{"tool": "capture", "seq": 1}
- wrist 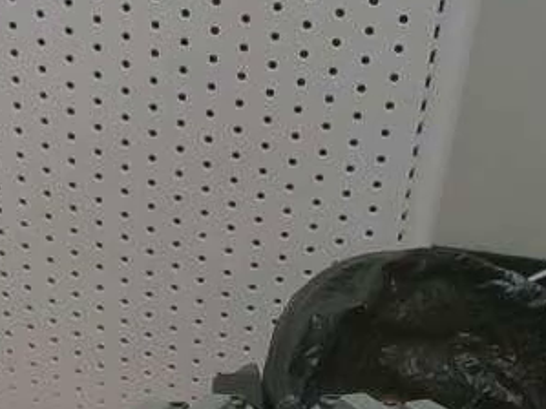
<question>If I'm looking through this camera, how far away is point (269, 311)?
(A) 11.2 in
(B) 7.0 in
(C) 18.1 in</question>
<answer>C</answer>
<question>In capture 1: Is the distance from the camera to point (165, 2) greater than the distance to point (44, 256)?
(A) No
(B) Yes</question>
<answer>A</answer>
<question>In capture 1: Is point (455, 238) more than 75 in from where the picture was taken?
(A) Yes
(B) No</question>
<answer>B</answer>
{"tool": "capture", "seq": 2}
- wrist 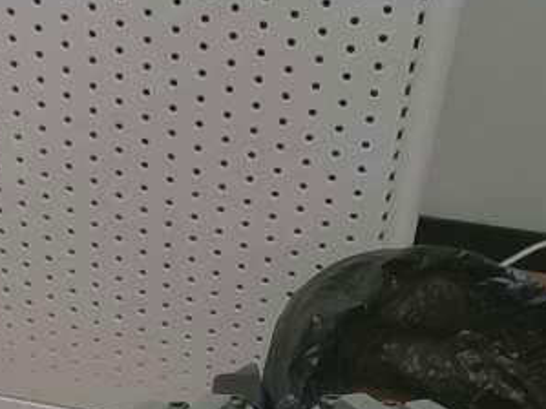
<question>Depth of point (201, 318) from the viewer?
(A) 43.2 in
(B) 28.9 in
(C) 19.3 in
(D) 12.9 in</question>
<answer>C</answer>
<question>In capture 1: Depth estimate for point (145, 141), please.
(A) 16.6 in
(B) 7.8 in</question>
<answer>A</answer>
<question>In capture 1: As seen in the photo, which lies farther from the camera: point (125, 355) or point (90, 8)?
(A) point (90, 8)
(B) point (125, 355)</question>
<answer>B</answer>
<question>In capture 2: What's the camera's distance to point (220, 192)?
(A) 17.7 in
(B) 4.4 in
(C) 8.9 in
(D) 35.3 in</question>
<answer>A</answer>
